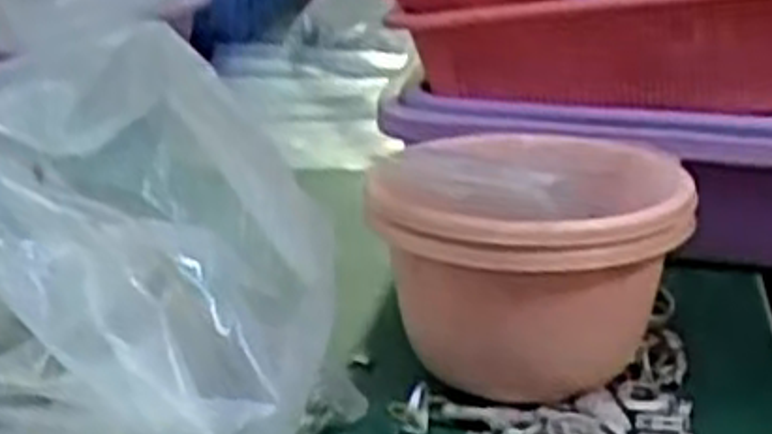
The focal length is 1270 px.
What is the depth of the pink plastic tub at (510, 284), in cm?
60.2
